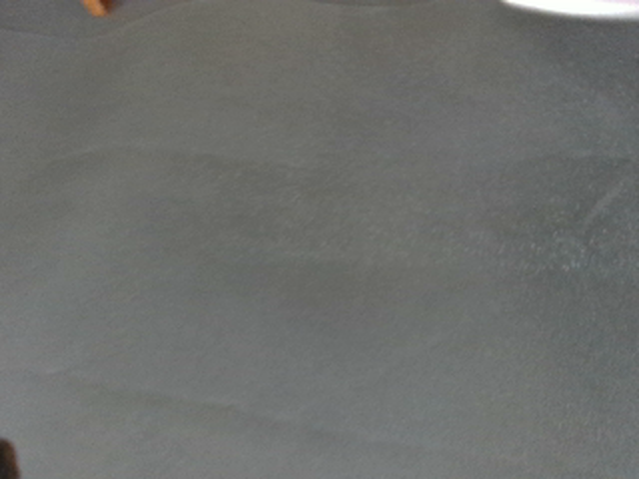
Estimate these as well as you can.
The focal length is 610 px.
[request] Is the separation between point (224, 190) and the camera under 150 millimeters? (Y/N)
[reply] N.
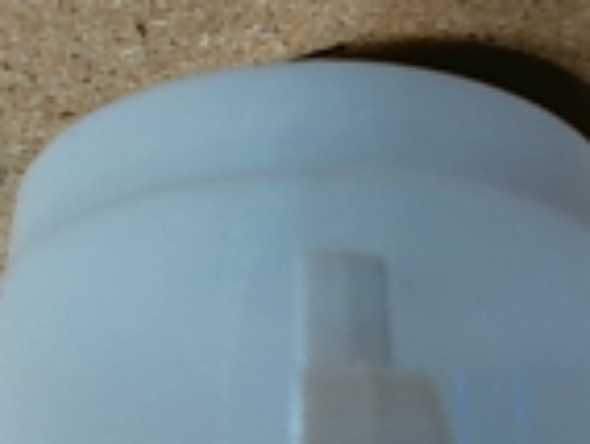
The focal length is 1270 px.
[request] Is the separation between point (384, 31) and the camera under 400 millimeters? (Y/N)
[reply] Y.
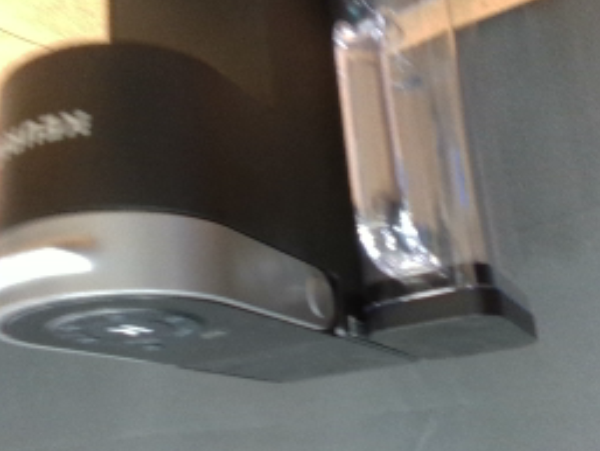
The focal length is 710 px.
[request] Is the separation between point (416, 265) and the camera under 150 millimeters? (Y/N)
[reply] N.
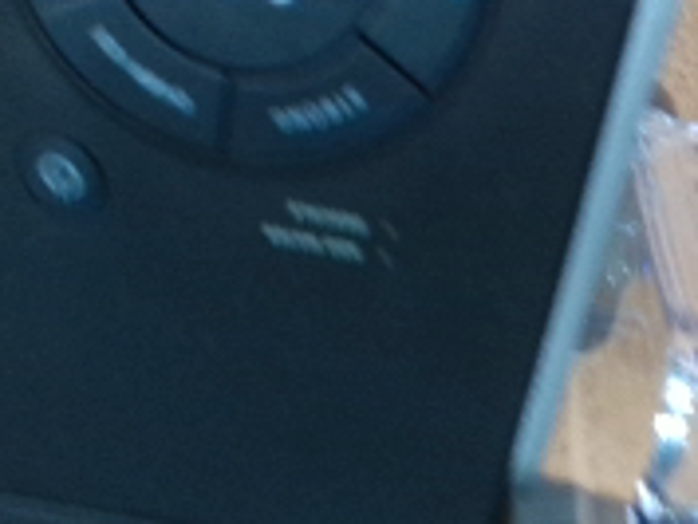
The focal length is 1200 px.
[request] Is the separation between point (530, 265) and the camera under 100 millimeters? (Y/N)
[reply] N.
